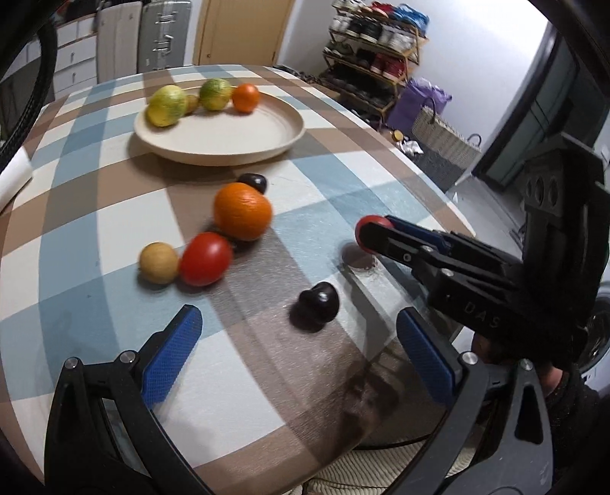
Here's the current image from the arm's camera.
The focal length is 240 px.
Depth to the spot at pixel (x=262, y=342), please.
[A] 0.41 m [B] 0.13 m [C] 0.73 m [D] 0.23 m
[B]
What's the spatial distance between the beige plate located at (x=236, y=140) and the dark plum located at (x=318, y=305)?
[A] 0.12 m [B] 0.20 m
[B]
What's the distance to the orange located at (x=246, y=97) from the camera position?
[A] 0.26 m [B] 0.56 m
[A]
From the camera, how far is the wicker basket located at (x=444, y=138)?
[A] 0.38 m [B] 0.83 m
[B]
